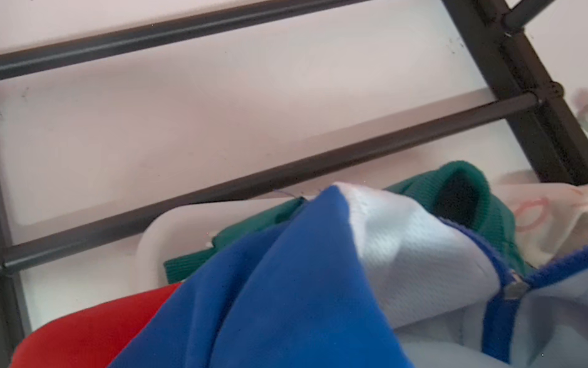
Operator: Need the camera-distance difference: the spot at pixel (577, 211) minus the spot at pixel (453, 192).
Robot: 4.7 centimeters
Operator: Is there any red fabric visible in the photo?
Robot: Yes, red fabric is visible in the lower left of the photo.
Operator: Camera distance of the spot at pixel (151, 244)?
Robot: 24.2 centimeters
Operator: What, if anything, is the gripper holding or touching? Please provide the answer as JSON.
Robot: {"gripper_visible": false, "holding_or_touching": null, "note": "No gripper is visible in the photo, so no contact can be confirmed."}
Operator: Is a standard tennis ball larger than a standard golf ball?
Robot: Yes, a standard tennis ball is larger than a standard golf ball.
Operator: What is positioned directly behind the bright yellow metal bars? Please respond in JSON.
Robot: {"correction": "The metal bars are dark grey or black, not bright yellow.", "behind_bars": "a pale, whitish surface"}
